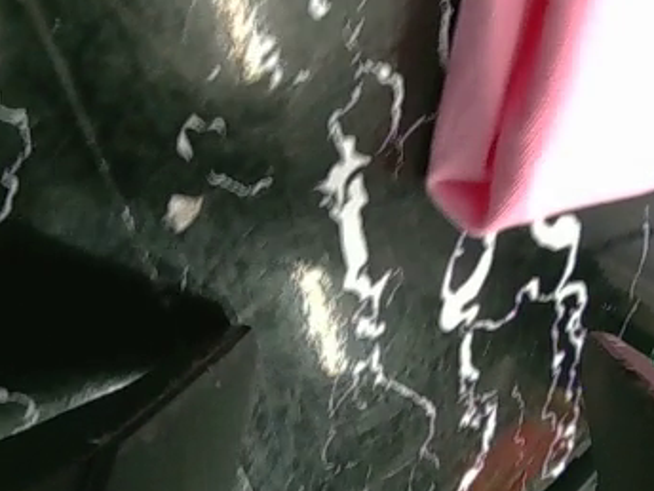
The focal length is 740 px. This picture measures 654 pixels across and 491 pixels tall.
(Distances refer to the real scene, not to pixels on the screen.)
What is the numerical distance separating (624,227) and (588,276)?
0.075 feet

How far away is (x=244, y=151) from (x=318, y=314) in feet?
0.162

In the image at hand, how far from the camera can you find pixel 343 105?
0.142 meters

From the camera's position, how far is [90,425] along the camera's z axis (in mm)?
96

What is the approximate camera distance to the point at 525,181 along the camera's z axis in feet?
0.497

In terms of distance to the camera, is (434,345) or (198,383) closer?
(198,383)

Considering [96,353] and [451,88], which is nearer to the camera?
[96,353]

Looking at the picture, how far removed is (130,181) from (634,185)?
13.0 centimetres

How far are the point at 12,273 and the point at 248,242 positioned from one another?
0.138ft

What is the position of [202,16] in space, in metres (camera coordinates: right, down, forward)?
(-0.018, -0.034, 0.115)

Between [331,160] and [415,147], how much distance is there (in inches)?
0.94

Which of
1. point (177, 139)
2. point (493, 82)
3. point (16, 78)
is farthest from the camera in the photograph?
point (493, 82)

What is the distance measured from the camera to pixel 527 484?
32.7cm

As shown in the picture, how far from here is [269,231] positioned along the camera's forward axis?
146 millimetres

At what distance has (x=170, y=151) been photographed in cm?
12.3

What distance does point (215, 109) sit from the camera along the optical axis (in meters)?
0.125

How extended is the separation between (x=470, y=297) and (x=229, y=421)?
96 mm

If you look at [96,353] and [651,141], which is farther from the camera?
[651,141]

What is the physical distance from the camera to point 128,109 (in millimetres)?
115

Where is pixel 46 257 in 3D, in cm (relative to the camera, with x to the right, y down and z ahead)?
(-4.2, 0.2, 11.8)

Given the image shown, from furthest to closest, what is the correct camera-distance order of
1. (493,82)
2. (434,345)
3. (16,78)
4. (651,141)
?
(434,345) → (651,141) → (493,82) → (16,78)

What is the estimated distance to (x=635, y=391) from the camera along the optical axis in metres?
0.105

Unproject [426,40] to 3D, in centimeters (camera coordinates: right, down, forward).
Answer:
(2.0, -4.1, 14.8)
